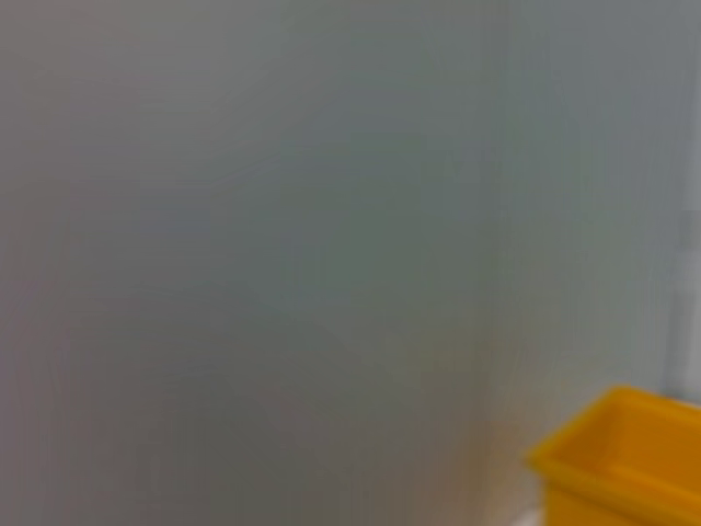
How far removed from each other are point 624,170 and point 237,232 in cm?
38.7

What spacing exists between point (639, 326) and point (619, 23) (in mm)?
287

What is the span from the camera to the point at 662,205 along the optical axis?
0.620m

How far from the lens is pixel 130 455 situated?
26.2cm

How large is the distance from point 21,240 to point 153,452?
10.2 centimetres

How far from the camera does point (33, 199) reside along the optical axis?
0.217m

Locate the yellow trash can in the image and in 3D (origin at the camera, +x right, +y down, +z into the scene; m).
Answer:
(624,461), at (0.200, 0.139, 0.478)

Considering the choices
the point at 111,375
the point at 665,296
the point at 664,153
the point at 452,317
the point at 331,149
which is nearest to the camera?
the point at 111,375

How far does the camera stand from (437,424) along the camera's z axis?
1.355 ft

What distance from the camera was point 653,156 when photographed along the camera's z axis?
0.582 m

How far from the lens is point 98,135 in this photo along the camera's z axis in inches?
8.95

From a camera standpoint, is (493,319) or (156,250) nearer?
(156,250)

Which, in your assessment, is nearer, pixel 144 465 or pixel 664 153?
pixel 144 465

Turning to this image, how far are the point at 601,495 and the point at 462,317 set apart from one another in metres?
0.123

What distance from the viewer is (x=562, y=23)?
430mm

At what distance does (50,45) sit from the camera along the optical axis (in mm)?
211

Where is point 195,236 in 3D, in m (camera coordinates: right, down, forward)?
(-0.058, -0.012, 0.262)

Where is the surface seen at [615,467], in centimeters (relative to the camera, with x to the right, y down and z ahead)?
(19.3, 14.3, 47.8)
